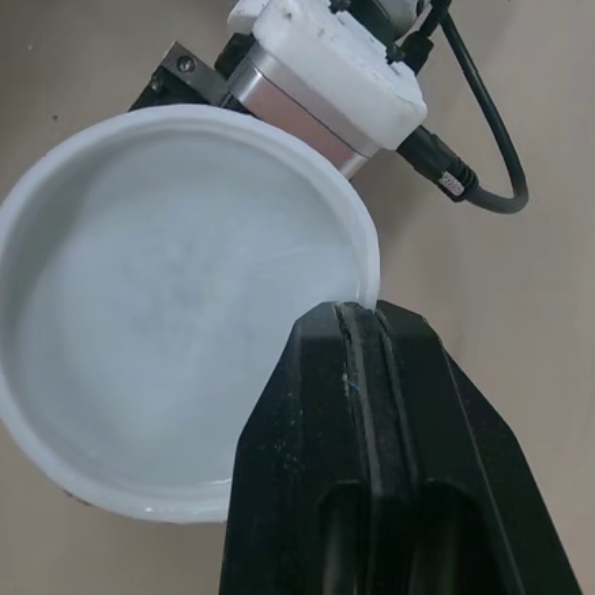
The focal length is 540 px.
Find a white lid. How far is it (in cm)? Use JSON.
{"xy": [154, 258], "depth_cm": 10.2}
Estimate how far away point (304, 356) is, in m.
0.071
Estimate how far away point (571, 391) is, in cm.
31.1
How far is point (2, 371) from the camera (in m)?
0.086
